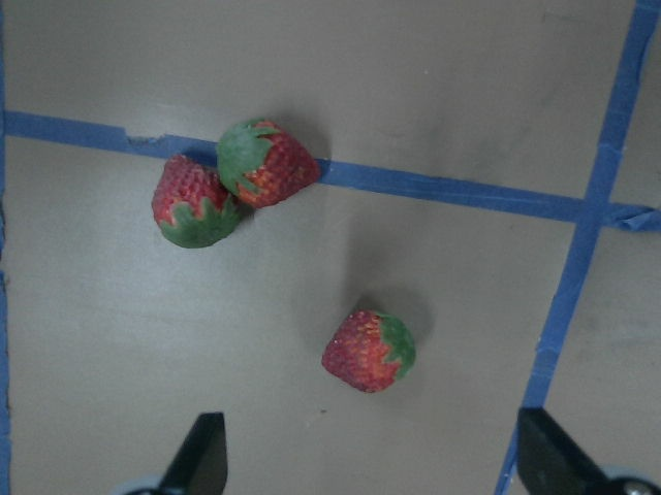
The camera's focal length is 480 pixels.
what is distance of the red strawberry near 370,351 to the camera
Roughly is fine. Say it as you would aloud.
eighteen centimetres
